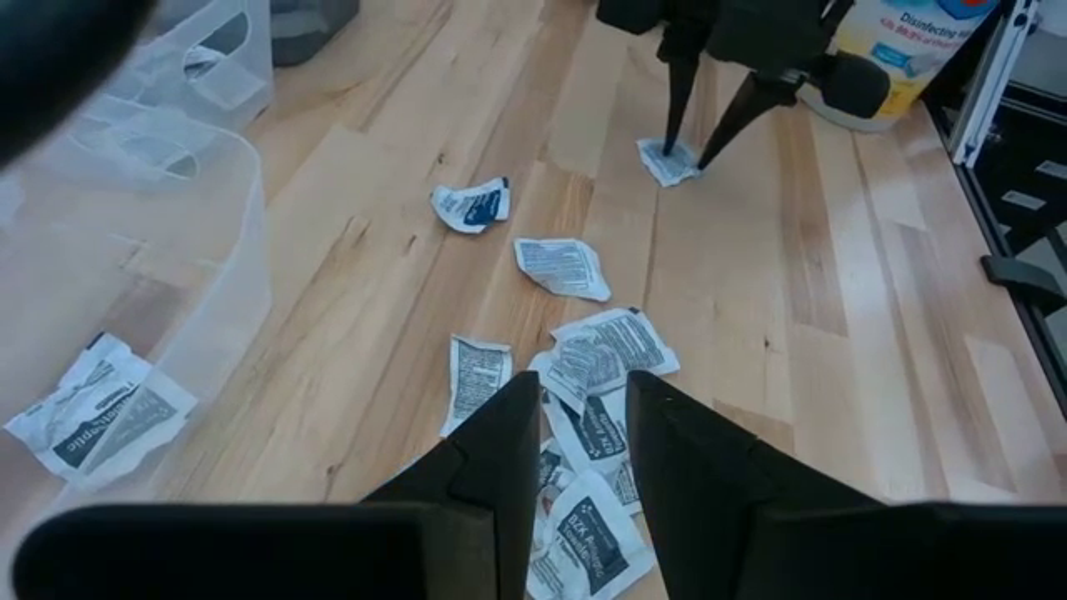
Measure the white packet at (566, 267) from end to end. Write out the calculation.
Physical span: about 4.9 cm
Edges: (517, 260), (601, 272)
Span in the image = sqrt((601 - 517)^2 + (272 - 260)^2) = 85 px
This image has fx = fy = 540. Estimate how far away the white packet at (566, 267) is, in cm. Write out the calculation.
Depth = focal length * physical span / span in the image = 540 * 4.9 / 85 = 31.1 cm
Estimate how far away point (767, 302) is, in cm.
33.1
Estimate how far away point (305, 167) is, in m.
0.319
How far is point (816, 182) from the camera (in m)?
0.421
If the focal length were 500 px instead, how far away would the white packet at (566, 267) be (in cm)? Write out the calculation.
Depth = focal length * physical span / span in the image = 500 * 4.9 / 85 = 28.8 cm
